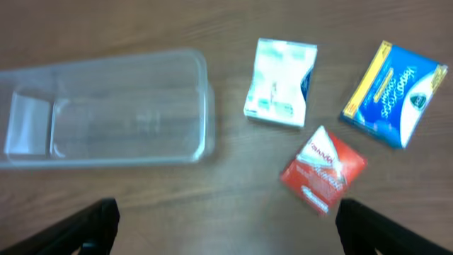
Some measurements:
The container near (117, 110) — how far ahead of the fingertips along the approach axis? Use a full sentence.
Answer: The remaining forward travel before the fingers are even with the container near (117, 110) is 29.1 centimetres.
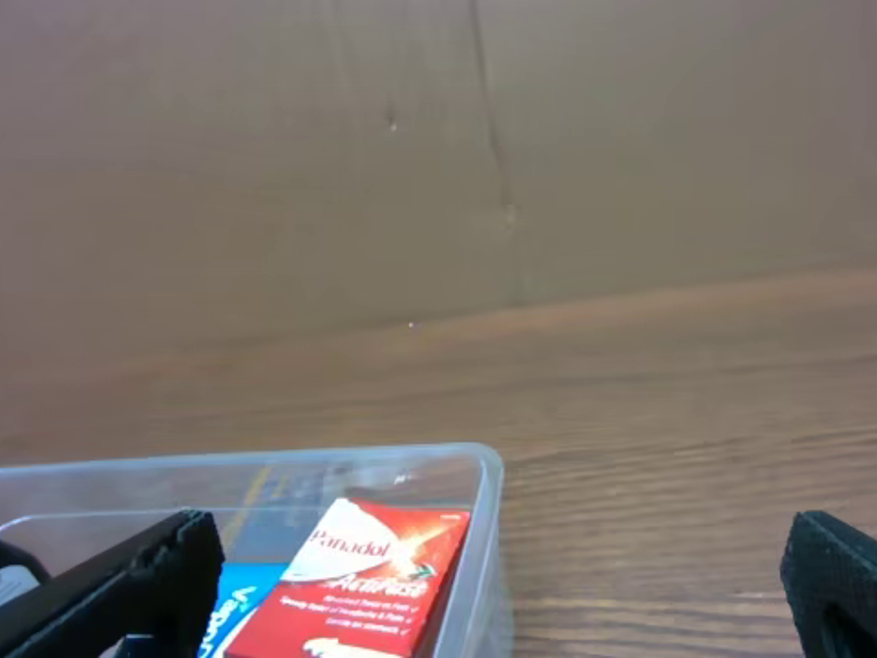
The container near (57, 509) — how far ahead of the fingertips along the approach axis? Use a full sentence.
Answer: The remaining forward travel before the fingers are even with the container near (57, 509) is 19.2 centimetres.
